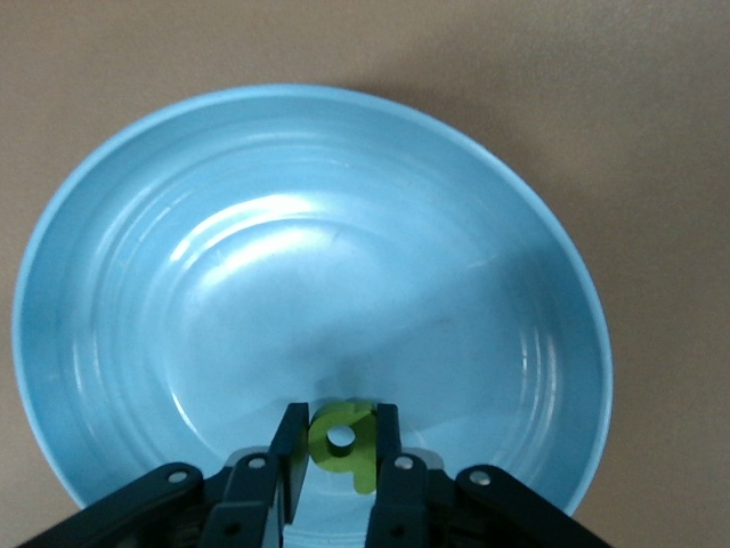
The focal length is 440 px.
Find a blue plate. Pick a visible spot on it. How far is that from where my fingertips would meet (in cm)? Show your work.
Where the fingertips would meet: pixel (340, 446), depth: about 16.4 cm
Blue plate: pixel (269, 246), depth: about 15.5 cm
Forward = object depth - fingertip depth = 15.5 - 16.4 = -0.9 cm
Right of the fingertips: about -2.4 cm
Down from the fingertips: about -7.4 cm
Distance = sqrt(forward^2 + right^2 + down^2) = sqrt((-0.9)^2 + (-2.4)^2 + (-7.4)^2) = 7.8 cm
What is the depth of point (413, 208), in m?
0.14
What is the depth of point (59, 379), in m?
0.16
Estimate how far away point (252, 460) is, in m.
0.12
